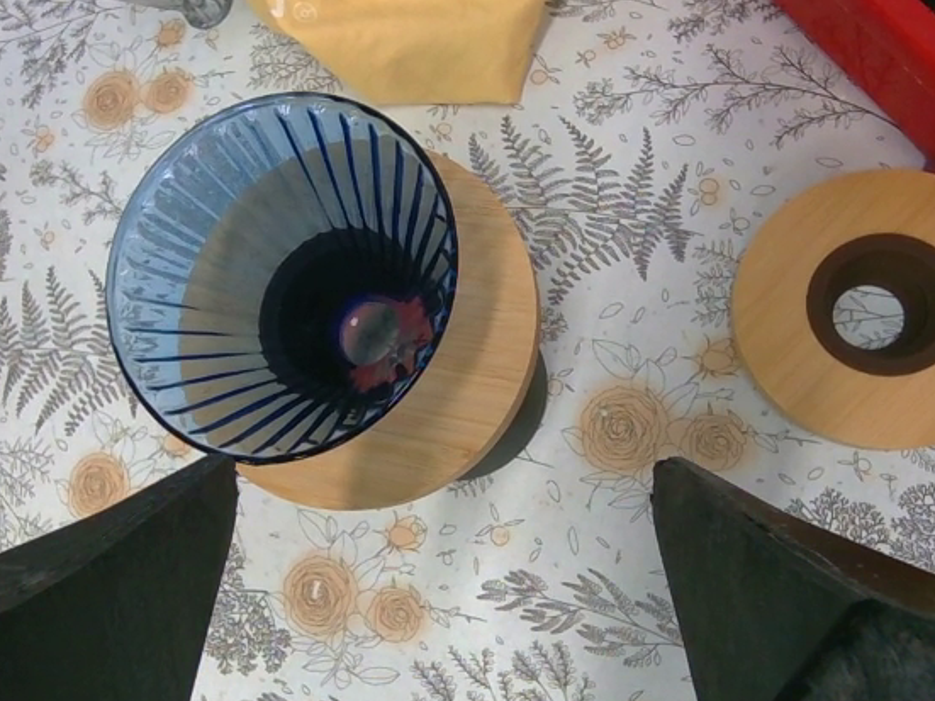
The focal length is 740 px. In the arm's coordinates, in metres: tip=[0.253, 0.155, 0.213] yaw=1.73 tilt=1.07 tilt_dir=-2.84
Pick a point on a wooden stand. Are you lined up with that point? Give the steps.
Wooden stand: at (436, 431)
Where the gripper would land if lowered straight down: (559, 498)
Offset right in the image ≈ -0.020 m
Offset up in the image ≈ 0.016 m
Image right, in the arm's axes = (cos(yaw), sin(yaw)) = (cos(1.73), sin(1.73)) = (-0.159, 0.987)
Image up, in the arm's axes = (-sin(yaw), cos(yaw)) = (-0.987, -0.159)
Move = offset right × image right + offset up × image up = -0.020 × (-0.159, 0.987) + 0.016 × (-0.987, -0.159) = (-0.013, -0.022) m
Target = tip + move = (0.253, 0.155) + (-0.013, -0.022) = (0.240, 0.133) m
Length of the move = √((-0.013)² + (-0.022)²) = 0.026 m
Lined up (within 0.02 m)? 0.026 ≥ 0.02, so no
